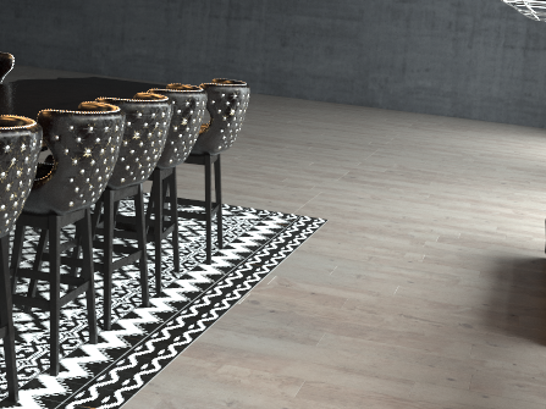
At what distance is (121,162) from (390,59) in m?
13.3

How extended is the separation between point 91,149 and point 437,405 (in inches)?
70.8

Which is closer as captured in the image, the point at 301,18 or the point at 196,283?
the point at 196,283

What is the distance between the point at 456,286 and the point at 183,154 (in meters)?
1.96

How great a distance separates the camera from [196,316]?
5517mm

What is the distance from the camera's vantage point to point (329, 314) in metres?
5.82

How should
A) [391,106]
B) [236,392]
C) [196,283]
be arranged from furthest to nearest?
[391,106] → [196,283] → [236,392]

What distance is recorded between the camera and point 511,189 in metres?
10.7

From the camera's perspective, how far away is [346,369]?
197 inches

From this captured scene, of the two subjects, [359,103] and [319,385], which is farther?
[359,103]

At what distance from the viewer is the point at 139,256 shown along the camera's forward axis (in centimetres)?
548

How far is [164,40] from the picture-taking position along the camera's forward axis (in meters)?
18.8

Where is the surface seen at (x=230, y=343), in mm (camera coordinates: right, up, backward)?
(-202, -648, -5179)

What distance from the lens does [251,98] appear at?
1757 centimetres

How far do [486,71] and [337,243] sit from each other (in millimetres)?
10718

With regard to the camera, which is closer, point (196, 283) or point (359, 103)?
point (196, 283)

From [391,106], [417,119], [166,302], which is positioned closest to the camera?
[166,302]

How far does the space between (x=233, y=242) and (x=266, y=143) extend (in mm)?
5157

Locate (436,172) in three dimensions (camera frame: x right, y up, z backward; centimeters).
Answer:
(171, 34, -1135)

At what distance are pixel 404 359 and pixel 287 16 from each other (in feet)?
44.4

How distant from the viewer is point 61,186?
14.4ft

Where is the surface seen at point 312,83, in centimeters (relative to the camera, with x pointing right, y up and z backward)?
(66, 204, -1825)

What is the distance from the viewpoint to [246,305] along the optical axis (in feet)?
19.1
